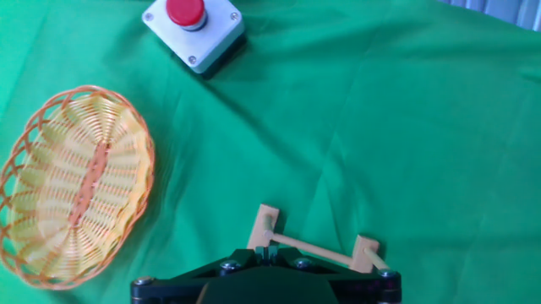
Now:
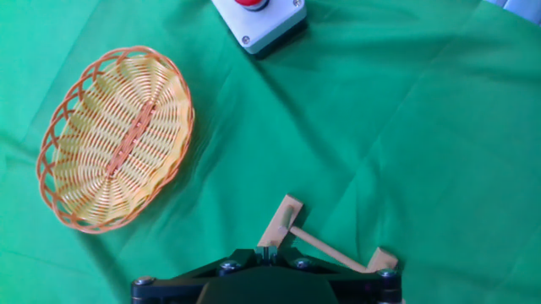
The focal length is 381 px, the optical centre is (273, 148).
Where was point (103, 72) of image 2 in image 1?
[49, 119]
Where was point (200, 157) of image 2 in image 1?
[167, 186]
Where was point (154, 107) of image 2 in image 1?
[108, 146]
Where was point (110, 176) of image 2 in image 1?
[75, 227]
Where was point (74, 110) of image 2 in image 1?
[24, 164]
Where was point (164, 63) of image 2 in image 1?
[112, 99]
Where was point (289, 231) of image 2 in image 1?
[271, 239]
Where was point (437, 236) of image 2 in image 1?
[408, 211]
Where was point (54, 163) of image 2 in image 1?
[10, 225]
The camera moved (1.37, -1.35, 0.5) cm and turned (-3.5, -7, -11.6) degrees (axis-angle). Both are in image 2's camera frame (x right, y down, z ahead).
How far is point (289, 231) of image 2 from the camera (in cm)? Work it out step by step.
Match in image 1: (271, 239)
Lens distortion: small
Corrected for the turn = (271, 239) rotated by (3.5, 7, 11.6) degrees = (301, 218)
Parallax in y = 218 − 231 = -13 px
Pixels from centre = 218 − 148 = 70 px
Depth = (focal length × move down − pixels from centre × move ahead) / parallax = (381 × (-1.35) − 70 × 0.5) / (-13) = (-514.35 − 35) / (-13) = -549.35 / (-13) = 42.3 cm
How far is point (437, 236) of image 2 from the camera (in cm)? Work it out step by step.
Match in image 1: (408, 211)
Lens distortion: small
Corrected for the turn = (408, 211) rotated by (3.5, 7, 11.6) degrees = (447, 222)
Parallax in y = 222 − 236 = -14 px
Pixels from centre = 222 − 148 = 74 px
Depth = (focal length × move down − pixels from centre × move ahead) / parallax = (381 × (-1.35) − 74 × 0.5) / (-14) = (-514.35 − 37) / (-14) = -551.35 / (-14) = 39.4 cm
